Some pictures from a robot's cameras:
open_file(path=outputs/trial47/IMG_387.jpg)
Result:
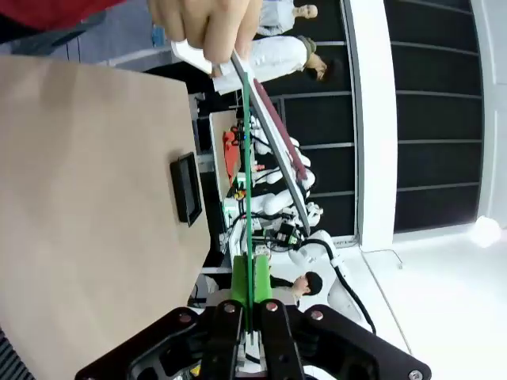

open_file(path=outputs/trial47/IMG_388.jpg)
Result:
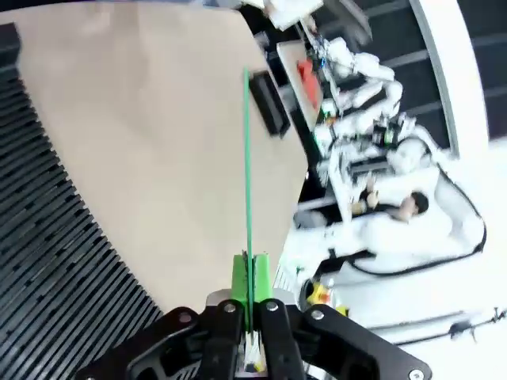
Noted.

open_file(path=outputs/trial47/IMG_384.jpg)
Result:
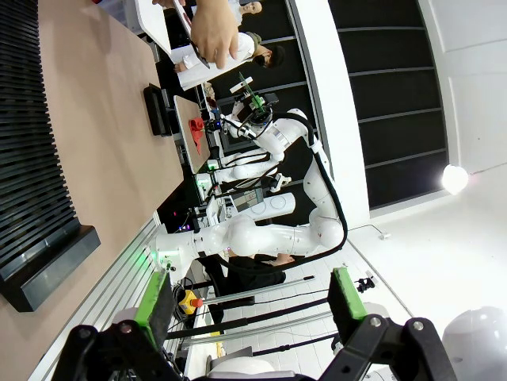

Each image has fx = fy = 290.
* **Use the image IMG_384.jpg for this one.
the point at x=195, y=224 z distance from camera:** 2.1 metres
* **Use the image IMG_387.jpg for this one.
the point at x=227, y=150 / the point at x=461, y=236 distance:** 4.8 metres
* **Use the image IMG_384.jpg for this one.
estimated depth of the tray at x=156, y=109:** 0.9 metres
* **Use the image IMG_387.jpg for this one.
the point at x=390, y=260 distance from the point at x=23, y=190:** 4.9 metres
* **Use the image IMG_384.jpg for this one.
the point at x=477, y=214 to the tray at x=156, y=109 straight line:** 5.3 metres
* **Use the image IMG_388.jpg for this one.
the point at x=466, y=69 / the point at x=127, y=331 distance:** 4.7 metres
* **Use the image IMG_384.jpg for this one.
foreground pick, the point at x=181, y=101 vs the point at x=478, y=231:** the point at x=181, y=101
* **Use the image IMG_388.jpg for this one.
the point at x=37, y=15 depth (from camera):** 0.2 metres
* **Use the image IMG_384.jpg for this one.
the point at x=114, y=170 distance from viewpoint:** 0.6 metres
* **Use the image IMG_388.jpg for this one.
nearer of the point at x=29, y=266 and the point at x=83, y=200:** the point at x=29, y=266
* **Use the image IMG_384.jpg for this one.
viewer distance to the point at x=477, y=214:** 4.0 metres
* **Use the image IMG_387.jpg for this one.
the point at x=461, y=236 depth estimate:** 4.4 metres
